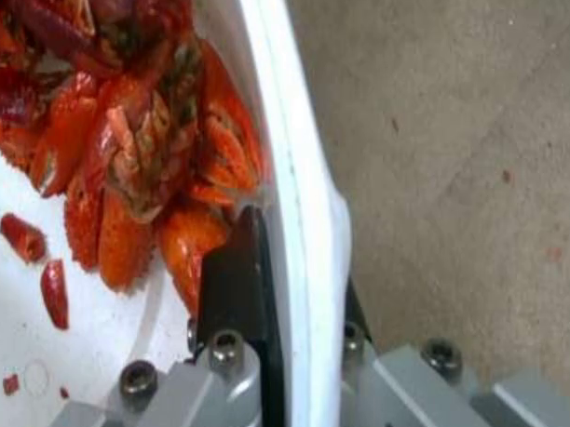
From the lens, point <399, 285> is about 74 centimetres away.
Point <495, 26> appears at a camera distance of 66 centimetres.
The real-world distance between point <466, 138> and point <399, 285> is approximately 19 centimetres.
The z-distance from the camera to point <412, 14> is 67 centimetres.
Seen from the camera, point <398, 18> lies at a depth of 68 centimetres.
Judging by eye, point <345, 49> is 70 centimetres from the camera.
